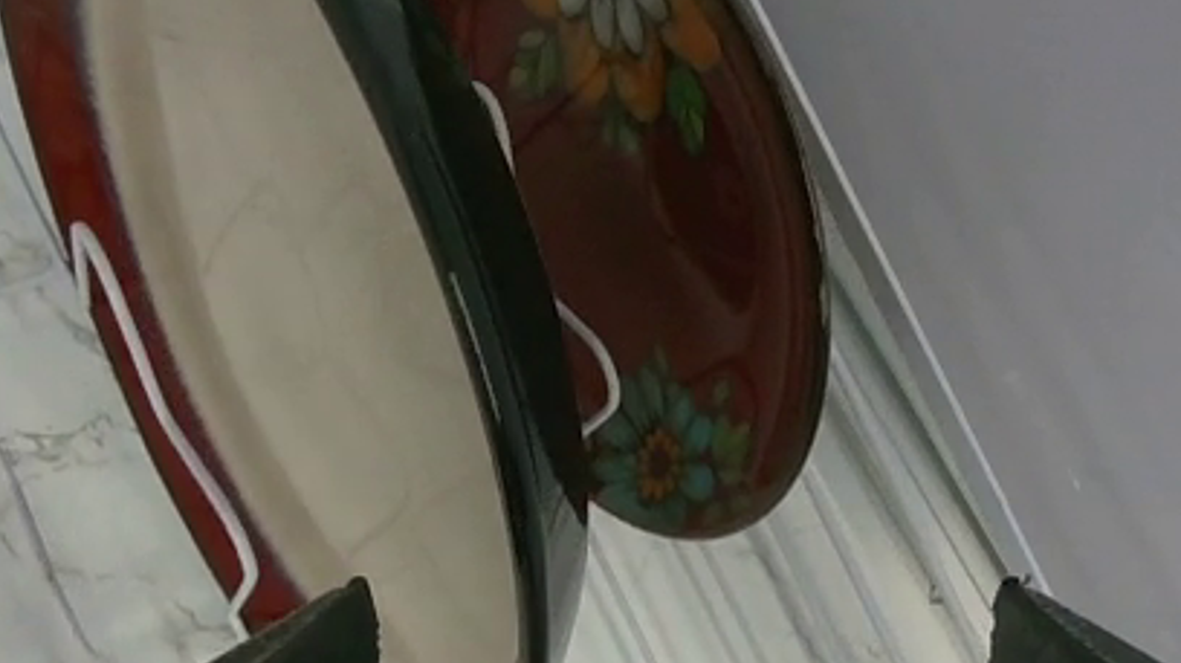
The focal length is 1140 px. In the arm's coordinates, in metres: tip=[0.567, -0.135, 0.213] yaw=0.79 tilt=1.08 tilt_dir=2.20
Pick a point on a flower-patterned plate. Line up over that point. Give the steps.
Flower-patterned plate: at (658, 166)
Spot straight below the gripper: (510, 652)
Offset right in the picture: about 0.018 m
Offset up in the picture: about 0.102 m
Picture right, in the arm's axes = (cos(yaw), sin(yaw)) = (cos(0.79), sin(0.79)) = (0.704, 0.710)
Picture up, in the arm's axes = (-sin(yaw), cos(yaw)) = (-0.710, 0.704)
Move = offset right * picture right + offset up * picture up = 0.018 * (0.704, 0.710) + 0.102 * (-0.710, 0.704) = (-0.060, 0.085) m
New position = tip + move = (0.567, -0.135) + (-0.060, 0.085) = (0.507, -0.050) m
Distance to move = sqrt((-0.060)^2 + 0.085^2) = 0.104 m
Already lined up (within 0.02 m)? 0.104 >= 0.02, so no
